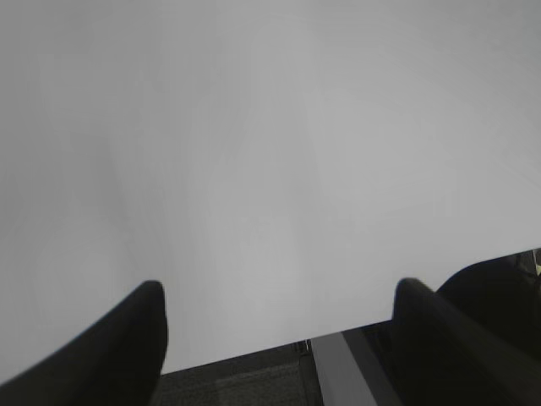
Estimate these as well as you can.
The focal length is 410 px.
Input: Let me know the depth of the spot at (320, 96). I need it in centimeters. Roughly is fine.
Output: 27 cm
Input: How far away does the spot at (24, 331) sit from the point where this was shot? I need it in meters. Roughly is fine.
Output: 0.27 m
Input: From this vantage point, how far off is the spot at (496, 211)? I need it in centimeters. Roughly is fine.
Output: 28 cm
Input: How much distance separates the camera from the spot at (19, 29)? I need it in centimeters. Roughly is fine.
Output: 26 cm
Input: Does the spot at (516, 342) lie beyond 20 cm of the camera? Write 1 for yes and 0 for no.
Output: 1
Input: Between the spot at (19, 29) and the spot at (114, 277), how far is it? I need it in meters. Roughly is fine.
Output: 0.17 m
